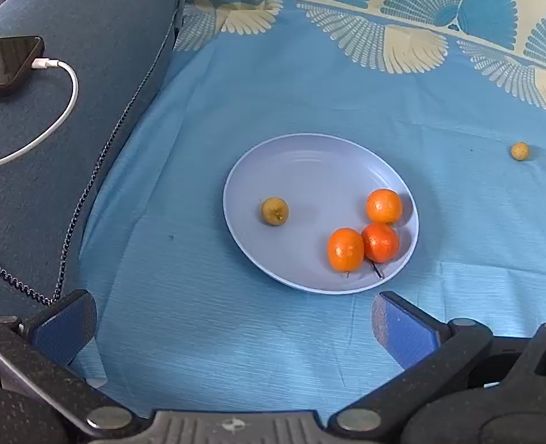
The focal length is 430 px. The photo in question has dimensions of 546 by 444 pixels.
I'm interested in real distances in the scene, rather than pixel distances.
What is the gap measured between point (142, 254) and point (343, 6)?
0.521m

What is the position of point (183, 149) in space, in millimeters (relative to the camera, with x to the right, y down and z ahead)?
(-99, -81, 460)

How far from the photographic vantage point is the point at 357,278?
380 mm

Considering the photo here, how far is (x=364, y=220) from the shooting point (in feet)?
1.374

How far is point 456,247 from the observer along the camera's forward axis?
41.3 centimetres

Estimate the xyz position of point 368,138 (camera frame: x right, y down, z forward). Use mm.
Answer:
(116, -99, 498)

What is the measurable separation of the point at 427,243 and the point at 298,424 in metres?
0.384

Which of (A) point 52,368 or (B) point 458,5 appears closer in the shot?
(A) point 52,368

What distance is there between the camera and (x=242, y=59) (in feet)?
1.832

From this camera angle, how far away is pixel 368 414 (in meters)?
0.065

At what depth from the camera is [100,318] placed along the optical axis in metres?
0.337

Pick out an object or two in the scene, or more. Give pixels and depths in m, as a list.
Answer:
- pale blue plate [306, 169]: 0.447 m

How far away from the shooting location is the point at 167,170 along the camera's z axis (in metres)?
0.439

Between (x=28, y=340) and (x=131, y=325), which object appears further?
(x=131, y=325)

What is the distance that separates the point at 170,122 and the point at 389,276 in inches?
11.76

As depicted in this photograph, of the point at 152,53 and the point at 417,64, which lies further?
the point at 417,64

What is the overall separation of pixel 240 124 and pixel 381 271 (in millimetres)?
238

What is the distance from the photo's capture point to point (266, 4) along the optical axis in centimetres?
62.1
